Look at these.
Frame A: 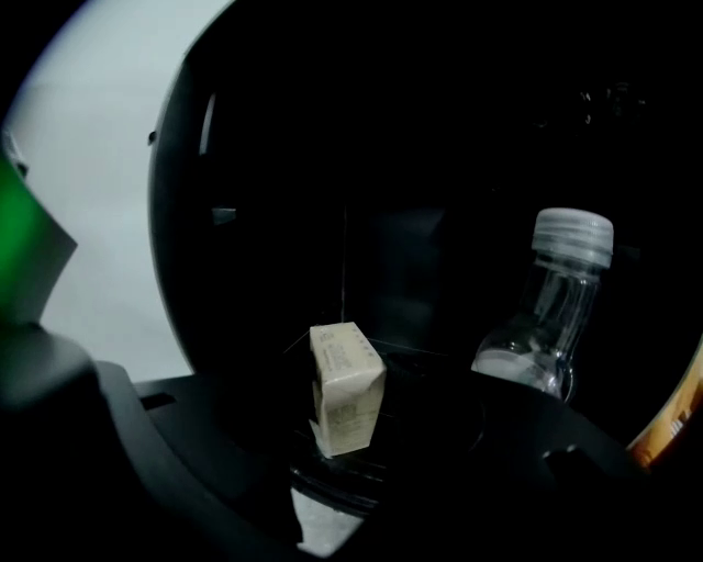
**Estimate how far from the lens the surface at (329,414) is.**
About 8.5 cm

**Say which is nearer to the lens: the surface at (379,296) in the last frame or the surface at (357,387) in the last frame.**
The surface at (357,387) in the last frame

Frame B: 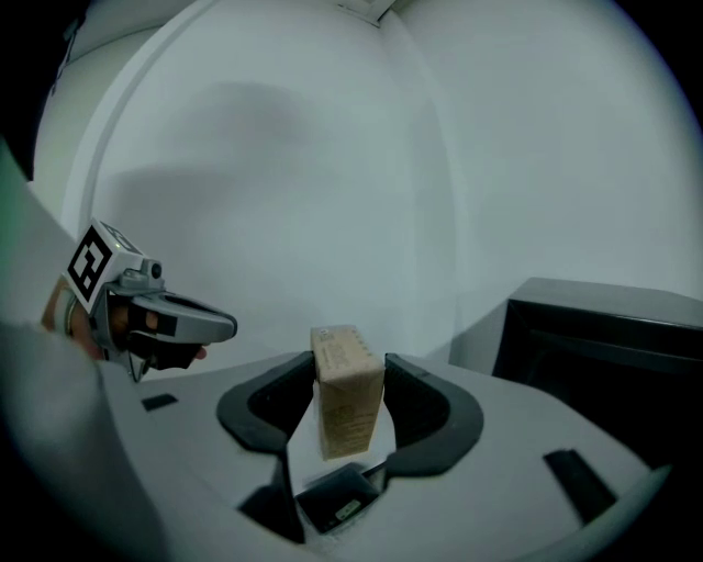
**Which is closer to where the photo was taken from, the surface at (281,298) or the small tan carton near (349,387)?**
The small tan carton near (349,387)

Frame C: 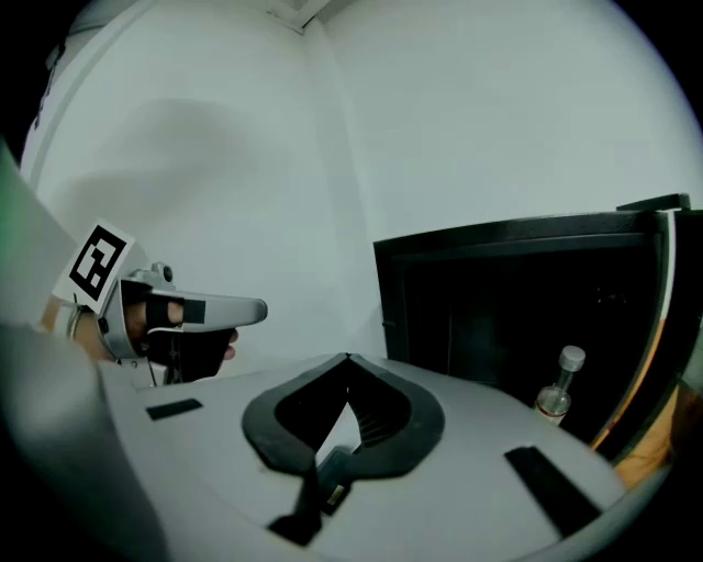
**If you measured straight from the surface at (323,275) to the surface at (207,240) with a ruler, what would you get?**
About 37.1 cm

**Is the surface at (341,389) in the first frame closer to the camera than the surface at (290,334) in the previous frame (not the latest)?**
Yes

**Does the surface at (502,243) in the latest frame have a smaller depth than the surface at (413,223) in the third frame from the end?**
Yes

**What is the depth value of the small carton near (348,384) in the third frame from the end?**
About 8.1 cm

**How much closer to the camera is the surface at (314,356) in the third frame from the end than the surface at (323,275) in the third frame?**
48.8 cm

